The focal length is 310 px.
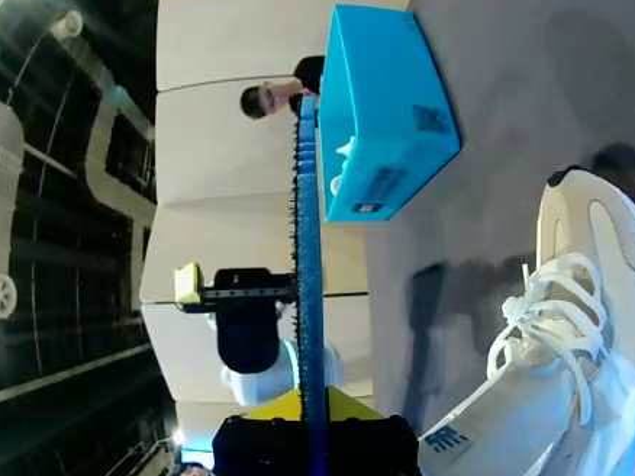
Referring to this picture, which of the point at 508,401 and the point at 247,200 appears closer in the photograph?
the point at 508,401

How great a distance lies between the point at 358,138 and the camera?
1.148 feet

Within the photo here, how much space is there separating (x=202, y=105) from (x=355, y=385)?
6.752 feet

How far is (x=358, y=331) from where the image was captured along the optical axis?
165.6cm

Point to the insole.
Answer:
(308, 253)

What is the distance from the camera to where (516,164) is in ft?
0.834

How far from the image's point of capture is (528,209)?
0.242m

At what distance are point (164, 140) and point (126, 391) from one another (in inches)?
215.78

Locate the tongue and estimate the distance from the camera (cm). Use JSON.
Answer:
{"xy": [455, 446], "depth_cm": 10.0}

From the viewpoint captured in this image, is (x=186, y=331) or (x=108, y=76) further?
(x=108, y=76)

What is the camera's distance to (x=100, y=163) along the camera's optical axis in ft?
14.464

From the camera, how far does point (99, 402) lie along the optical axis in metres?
3.917

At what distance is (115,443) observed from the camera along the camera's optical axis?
3976 mm

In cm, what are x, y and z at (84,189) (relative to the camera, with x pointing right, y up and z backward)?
(-398.6, 98.2, -411.1)

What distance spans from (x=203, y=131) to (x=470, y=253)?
6.056 feet

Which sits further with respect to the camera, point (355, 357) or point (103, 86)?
point (103, 86)

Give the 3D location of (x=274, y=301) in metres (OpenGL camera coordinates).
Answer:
(-0.044, -0.065, -0.309)

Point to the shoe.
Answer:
[573, 383]

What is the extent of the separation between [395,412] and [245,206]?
150.1 cm

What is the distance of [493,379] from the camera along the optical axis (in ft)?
0.440
